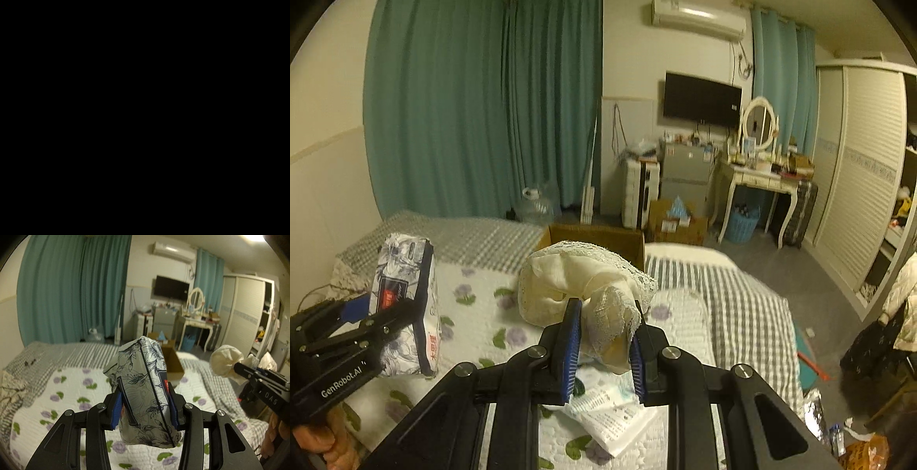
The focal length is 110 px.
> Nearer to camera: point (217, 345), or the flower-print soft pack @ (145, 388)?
The flower-print soft pack @ (145, 388) is the nearer one.
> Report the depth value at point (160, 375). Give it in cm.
Depth: 9.7 cm.
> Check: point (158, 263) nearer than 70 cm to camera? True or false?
False
